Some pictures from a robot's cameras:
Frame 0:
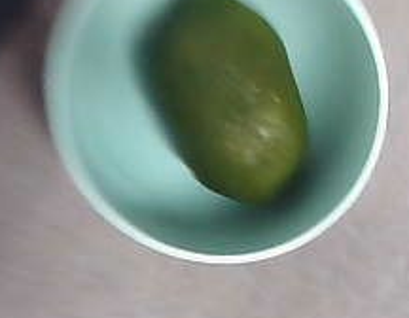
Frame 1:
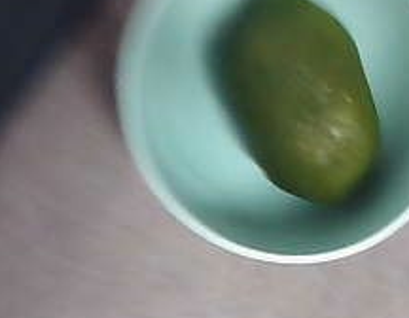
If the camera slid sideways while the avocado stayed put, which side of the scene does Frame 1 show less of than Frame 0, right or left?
Right
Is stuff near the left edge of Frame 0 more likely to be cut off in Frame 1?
No
